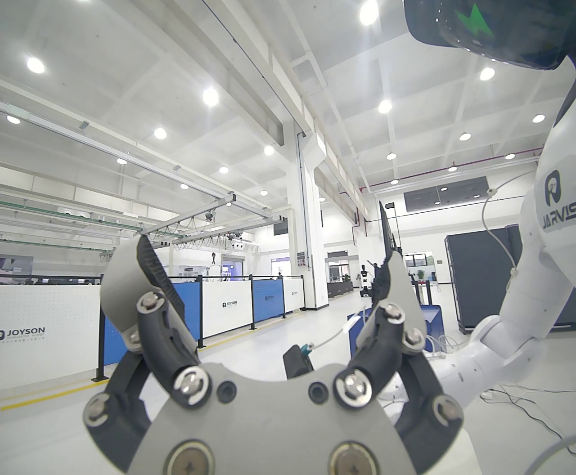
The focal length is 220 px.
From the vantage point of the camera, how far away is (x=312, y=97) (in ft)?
18.763

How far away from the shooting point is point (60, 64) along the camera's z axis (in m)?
3.496

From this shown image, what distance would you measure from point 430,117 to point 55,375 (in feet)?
29.764

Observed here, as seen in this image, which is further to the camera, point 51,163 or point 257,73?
point 51,163

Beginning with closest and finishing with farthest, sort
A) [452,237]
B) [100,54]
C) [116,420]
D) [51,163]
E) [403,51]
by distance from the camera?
[116,420] → [452,237] → [100,54] → [403,51] → [51,163]

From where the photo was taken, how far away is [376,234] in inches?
318.92

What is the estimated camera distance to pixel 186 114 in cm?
491.0

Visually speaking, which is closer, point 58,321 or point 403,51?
point 58,321

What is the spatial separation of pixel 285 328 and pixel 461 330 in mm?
2969

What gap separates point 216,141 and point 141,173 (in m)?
2.665

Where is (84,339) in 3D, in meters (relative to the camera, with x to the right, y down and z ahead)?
(-2.055, 1.065, 2.188)

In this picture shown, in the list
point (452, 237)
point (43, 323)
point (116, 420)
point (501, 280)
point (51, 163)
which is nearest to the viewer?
point (116, 420)

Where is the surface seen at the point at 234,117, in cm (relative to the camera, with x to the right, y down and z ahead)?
(-98.1, -298.6, 512.5)

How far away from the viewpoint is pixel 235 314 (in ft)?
14.061

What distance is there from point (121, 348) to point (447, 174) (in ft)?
31.797

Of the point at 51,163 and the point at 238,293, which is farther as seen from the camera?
the point at 51,163

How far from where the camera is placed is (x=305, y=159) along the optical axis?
640.8 cm

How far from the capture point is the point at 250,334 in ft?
13.611

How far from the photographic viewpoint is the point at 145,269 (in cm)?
8.9

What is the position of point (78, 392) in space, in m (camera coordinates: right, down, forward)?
(-1.922, 1.470, 1.910)

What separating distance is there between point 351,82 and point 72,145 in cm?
718.9

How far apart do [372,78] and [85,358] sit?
7.303 m

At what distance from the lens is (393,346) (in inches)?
2.84
